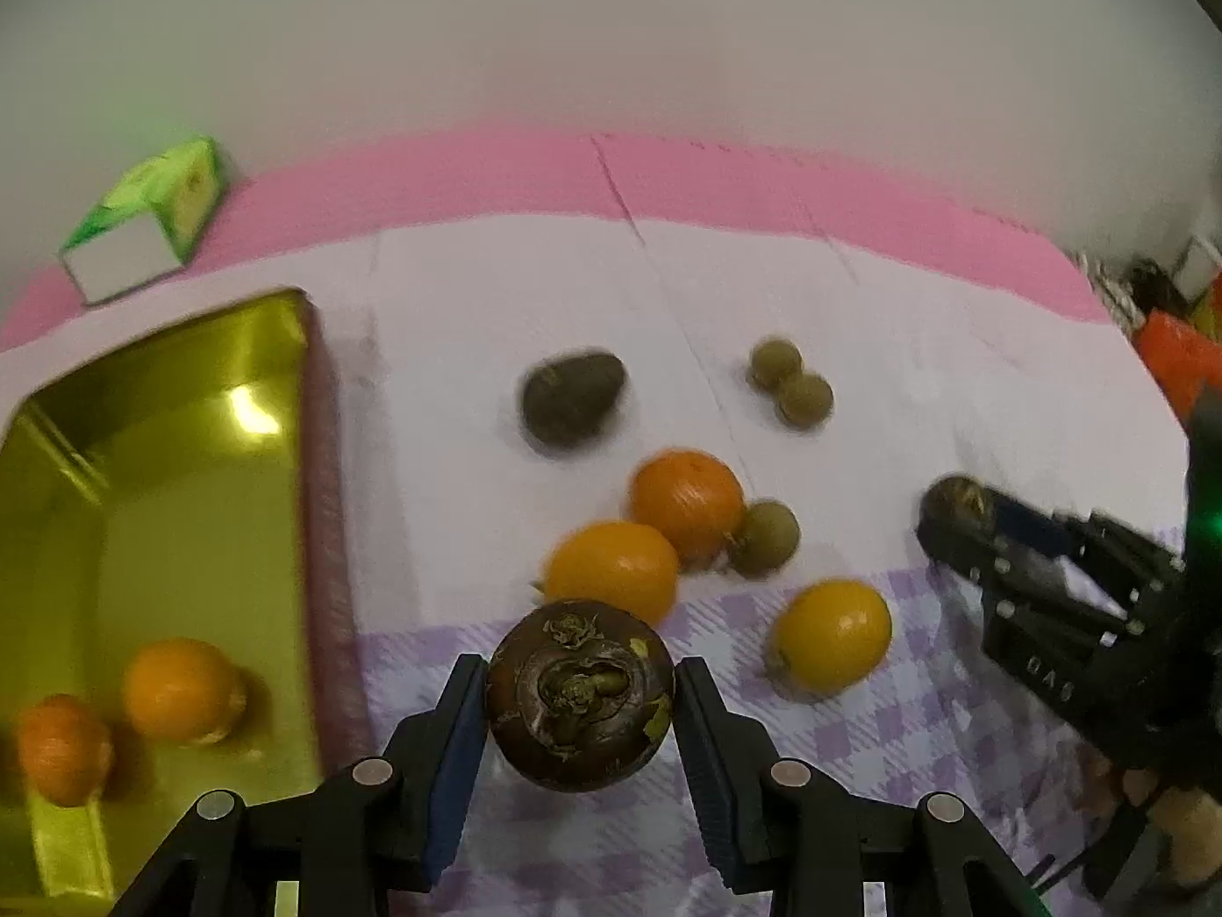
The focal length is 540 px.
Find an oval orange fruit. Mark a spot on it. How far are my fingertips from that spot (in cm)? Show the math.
Where the fingertips would meet: at (576, 668), depth ≈ 13.1 cm
Oval orange fruit: at (618, 562), depth ≈ 15.2 cm
Forward = object depth − fingertip depth = 15.2 − 13.1 = 2.1 cm
Right of the fingertips ≈ 1.2 cm
Down from the fingertips ≈ -2.5 cm
Total distance = √(forward² + right² + down²) = √(2.1² + 1.2² + (-2.5)²) = 3.5 cm
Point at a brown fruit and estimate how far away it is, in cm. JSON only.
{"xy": [578, 701], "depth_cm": 10.3}
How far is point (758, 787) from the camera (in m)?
0.073
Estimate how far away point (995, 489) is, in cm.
19.8
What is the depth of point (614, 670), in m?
0.106
